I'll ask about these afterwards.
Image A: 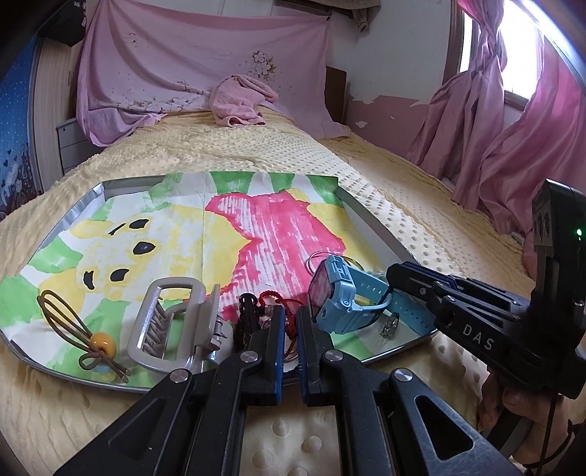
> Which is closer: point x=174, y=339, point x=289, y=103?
point x=174, y=339
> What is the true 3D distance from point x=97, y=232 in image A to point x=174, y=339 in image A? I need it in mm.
171
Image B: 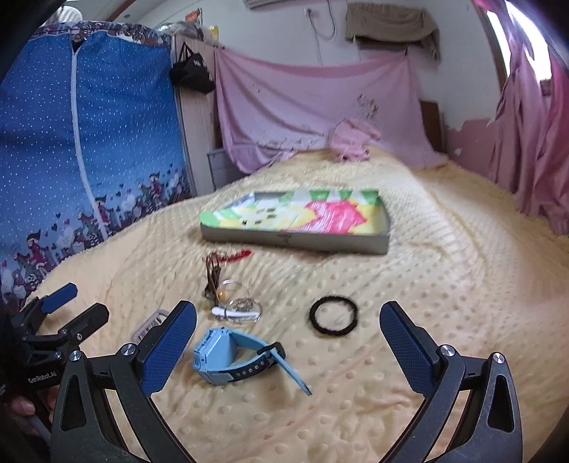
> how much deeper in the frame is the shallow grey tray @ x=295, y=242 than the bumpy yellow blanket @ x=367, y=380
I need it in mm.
189
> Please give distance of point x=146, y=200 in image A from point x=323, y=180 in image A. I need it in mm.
247
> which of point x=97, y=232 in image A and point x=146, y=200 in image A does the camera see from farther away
point x=146, y=200 in image A
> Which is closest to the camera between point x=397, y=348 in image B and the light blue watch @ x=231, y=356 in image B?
point x=397, y=348 in image B
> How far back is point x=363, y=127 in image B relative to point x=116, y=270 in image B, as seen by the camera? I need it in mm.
950
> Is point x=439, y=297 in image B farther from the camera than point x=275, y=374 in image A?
Yep
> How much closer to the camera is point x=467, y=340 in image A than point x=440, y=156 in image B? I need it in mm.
1105
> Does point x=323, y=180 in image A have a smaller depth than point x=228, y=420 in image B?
Nope
